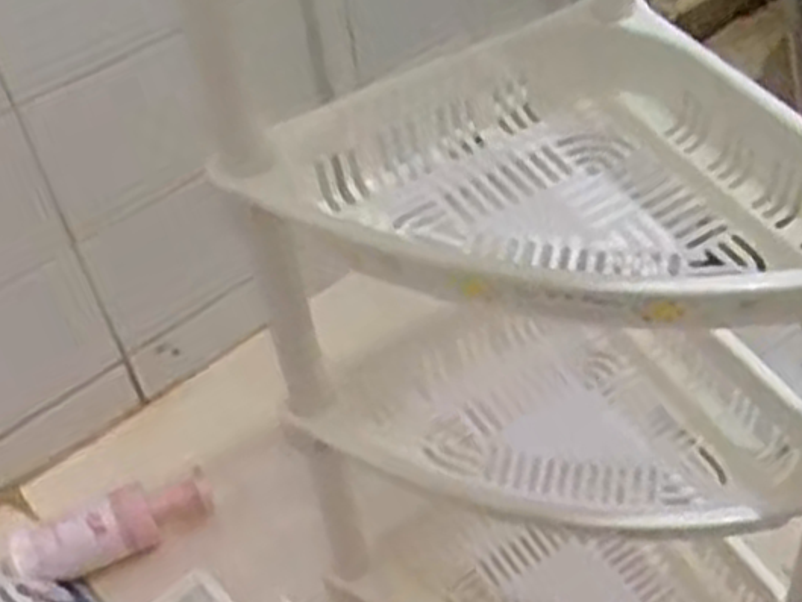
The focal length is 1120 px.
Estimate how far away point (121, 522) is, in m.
0.947
